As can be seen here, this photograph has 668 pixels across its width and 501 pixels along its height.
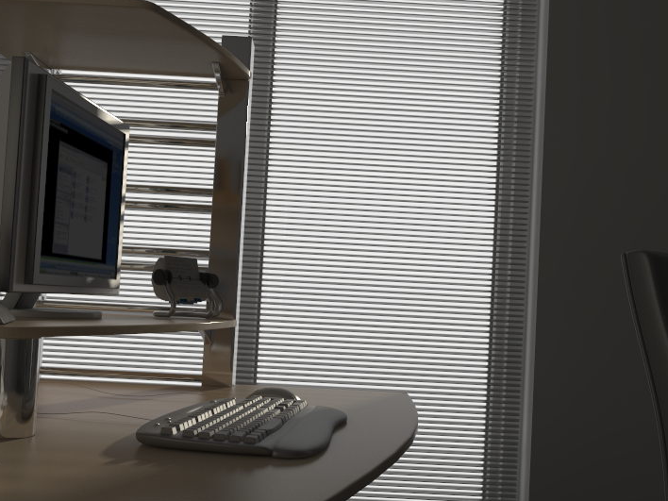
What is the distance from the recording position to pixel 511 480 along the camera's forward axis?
116 inches

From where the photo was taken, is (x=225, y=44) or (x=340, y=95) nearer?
(x=225, y=44)

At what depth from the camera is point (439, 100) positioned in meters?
2.93

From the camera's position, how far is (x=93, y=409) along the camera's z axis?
1476mm

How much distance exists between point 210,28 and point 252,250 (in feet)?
2.76

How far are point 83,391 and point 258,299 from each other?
1.30 metres

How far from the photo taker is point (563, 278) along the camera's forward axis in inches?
112

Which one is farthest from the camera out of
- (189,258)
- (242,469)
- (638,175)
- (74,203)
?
(638,175)

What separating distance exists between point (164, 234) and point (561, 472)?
5.17ft

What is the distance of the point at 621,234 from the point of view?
2.85 m

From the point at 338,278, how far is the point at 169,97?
2.86ft

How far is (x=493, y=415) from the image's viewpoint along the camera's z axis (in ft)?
9.75

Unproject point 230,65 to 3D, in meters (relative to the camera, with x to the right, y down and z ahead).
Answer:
(-0.23, -0.41, 1.88)

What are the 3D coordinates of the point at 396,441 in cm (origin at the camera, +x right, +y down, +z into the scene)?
(10, 30, 131)

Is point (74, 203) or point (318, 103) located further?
point (318, 103)

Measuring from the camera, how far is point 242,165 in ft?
6.53

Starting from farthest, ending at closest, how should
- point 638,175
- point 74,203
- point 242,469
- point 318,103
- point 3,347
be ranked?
1. point 318,103
2. point 638,175
3. point 74,203
4. point 3,347
5. point 242,469

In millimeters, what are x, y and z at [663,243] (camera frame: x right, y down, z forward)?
(1127, -23, 2849)

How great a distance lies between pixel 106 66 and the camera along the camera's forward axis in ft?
6.37

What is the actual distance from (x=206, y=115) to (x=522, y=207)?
3.76 feet

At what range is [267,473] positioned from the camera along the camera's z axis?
1.02 m

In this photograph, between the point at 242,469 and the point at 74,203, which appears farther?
the point at 74,203

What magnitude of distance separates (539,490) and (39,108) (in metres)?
2.11
